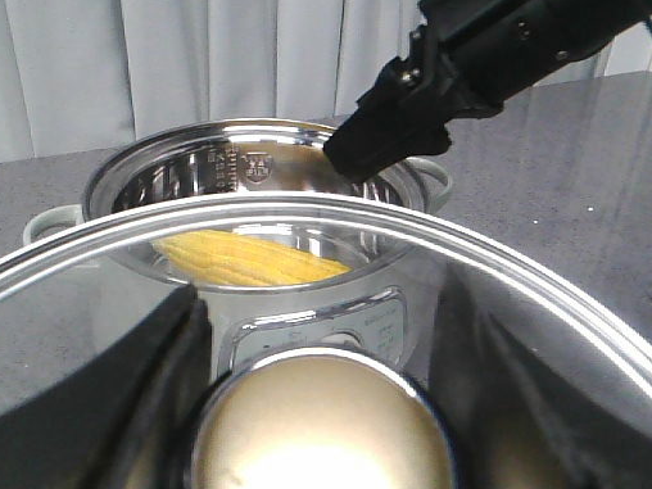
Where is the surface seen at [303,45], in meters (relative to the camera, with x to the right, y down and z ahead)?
(-0.030, -0.265, 0.822)

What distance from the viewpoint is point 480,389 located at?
10.3 centimetres

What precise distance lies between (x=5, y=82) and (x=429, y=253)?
0.651 meters

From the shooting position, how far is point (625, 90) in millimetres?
1068

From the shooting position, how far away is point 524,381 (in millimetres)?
89

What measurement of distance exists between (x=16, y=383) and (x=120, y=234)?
1.157 feet

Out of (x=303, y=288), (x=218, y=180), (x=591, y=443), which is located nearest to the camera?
(x=591, y=443)

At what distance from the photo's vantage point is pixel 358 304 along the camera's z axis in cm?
36.9

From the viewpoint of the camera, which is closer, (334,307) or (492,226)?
(334,307)

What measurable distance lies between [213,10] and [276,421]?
0.722 metres

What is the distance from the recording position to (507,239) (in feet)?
2.129

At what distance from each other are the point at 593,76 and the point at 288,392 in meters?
1.182

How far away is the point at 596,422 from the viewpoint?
79mm

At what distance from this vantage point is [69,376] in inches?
3.34

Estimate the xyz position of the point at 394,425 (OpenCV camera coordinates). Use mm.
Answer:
(10, 27, 95)

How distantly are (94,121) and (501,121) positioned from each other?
0.564 m

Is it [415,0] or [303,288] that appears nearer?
[303,288]

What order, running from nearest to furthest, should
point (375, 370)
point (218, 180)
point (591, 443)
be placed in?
1. point (591, 443)
2. point (375, 370)
3. point (218, 180)

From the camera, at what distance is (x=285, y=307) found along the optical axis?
0.361 meters

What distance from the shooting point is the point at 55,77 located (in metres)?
0.701

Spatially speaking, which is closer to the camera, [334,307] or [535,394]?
[535,394]

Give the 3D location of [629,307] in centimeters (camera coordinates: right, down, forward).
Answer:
(26.9, 5.5, 56.5)
